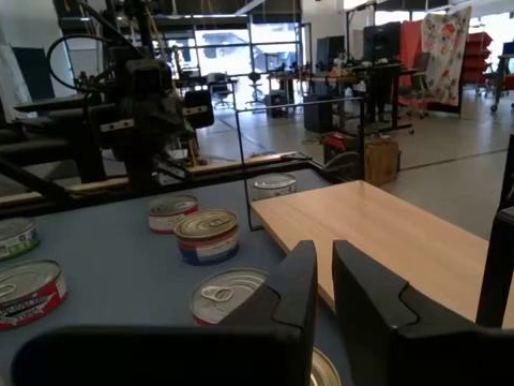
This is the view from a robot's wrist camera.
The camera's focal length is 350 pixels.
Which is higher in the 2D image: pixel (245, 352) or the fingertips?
the fingertips
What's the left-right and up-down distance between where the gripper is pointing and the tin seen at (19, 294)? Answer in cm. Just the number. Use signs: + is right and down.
(-29.4, +16.8)
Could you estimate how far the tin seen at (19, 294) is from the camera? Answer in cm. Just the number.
35.9
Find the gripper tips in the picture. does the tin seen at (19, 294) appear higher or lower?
lower
